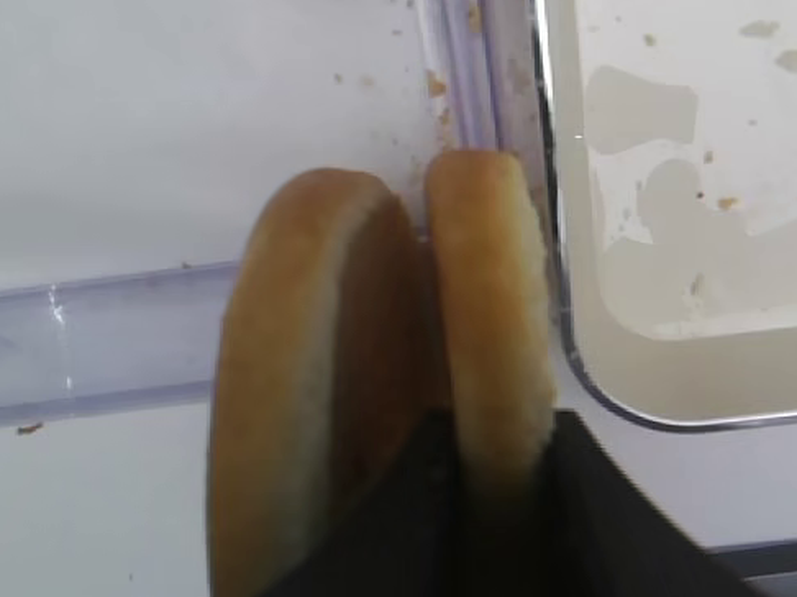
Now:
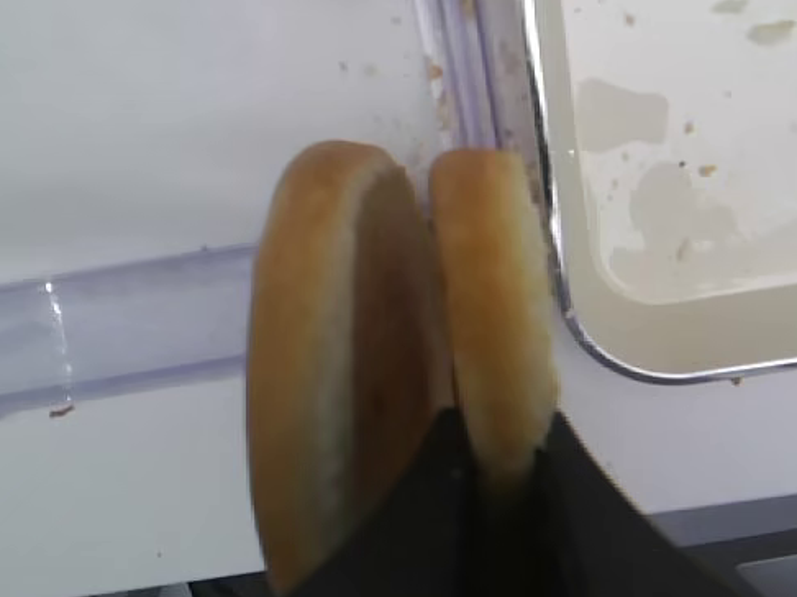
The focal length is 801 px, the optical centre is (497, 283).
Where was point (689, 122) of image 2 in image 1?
[709, 152]
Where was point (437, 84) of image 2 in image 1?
[439, 101]
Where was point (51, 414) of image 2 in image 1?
[19, 431]
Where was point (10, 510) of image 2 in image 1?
out of view
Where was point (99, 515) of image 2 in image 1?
[70, 536]
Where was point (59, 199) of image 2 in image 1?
[31, 209]
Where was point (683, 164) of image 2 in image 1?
[701, 195]
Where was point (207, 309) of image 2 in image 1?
[187, 329]
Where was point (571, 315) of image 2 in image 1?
[576, 356]
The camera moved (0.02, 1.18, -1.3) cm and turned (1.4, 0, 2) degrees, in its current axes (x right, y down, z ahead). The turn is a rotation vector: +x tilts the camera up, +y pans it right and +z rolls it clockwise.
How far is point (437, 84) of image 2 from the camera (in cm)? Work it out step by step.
Match in image 1: (439, 101)
Lens distortion: small
Corrected for the turn = (439, 101) rotated by (-1.4, 0, -2) degrees = (433, 124)
Parallax in y = 124 - 84 = 40 px
Pixels from centre = 124 - 283 = -159 px
Depth = (focal length · move down - pixels from centre · move ahead) / parallax = (801 · 1.18 - (-159) · (-1.3)) / 40 = (945.18 - 206.7) / 40 = 738.48 / 40 = 18.5 cm
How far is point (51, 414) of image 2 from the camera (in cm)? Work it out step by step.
Match in image 1: (19, 431)
Lens distortion: small
Corrected for the turn = (19, 431) rotated by (-1.4, 0, -2) degrees = (22, 468)
Parallax in y = 468 - 414 = 54 px
Pixels from centre = 468 - 283 = 185 px
Depth = (focal length · move down - pixels from centre · move ahead) / parallax = (801 · 1.18 - 185 · (-1.3)) / 54 = (945.18 - (-240.5)) / 54 = 1185.68 / 54 = 22.0 cm
